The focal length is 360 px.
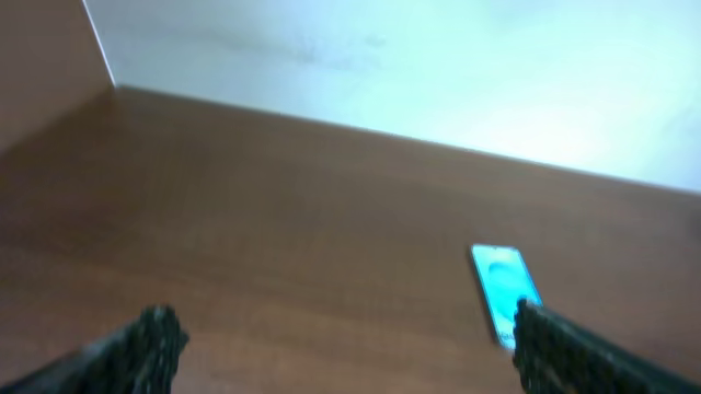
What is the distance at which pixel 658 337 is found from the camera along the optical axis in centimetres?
41.7

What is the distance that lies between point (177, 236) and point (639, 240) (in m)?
0.679

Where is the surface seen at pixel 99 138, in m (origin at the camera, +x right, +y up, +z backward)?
(-0.413, 0.097, -0.578)

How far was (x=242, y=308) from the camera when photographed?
14.92 inches

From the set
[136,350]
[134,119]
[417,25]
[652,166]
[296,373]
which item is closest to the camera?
[136,350]

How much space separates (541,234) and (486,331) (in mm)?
215

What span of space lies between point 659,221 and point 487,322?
0.429 metres

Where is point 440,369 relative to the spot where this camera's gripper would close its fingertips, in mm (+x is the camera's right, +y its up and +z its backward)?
(91, -138, -259)

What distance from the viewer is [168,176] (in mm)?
527

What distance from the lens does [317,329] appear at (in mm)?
371

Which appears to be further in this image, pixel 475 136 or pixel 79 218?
pixel 475 136

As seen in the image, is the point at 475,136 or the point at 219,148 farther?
the point at 475,136

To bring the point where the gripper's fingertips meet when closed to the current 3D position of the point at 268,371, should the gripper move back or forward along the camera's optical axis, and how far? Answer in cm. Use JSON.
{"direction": "forward", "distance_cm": 23.8}

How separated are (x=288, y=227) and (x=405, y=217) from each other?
0.171m

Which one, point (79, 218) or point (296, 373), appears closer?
point (296, 373)

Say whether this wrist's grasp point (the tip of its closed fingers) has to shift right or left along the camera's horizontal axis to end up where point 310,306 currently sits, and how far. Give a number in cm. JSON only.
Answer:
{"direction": "left", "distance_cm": 4.4}

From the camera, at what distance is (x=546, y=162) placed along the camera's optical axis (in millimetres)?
703

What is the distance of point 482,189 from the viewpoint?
1.986 feet

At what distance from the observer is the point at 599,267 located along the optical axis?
1.626 ft

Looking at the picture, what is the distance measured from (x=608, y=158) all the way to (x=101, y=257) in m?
0.842

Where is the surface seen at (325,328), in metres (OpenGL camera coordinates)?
(-0.027, -0.138, -0.373)

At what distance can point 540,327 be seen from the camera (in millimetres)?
87

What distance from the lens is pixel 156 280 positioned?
0.391 metres

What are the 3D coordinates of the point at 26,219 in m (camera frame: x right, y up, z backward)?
(-0.397, -0.027, -0.431)

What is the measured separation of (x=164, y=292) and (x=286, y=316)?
134 mm

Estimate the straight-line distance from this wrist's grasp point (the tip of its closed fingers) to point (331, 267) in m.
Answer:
0.345

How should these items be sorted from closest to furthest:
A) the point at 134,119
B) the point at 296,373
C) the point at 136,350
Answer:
1. the point at 136,350
2. the point at 296,373
3. the point at 134,119
